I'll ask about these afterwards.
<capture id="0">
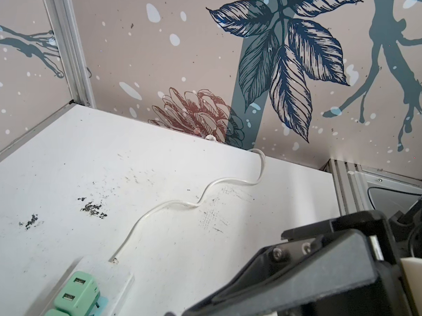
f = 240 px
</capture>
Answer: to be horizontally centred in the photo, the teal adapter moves right.
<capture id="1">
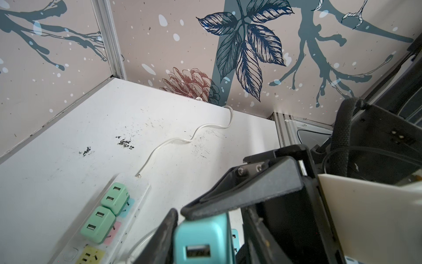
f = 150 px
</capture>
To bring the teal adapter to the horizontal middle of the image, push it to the right.
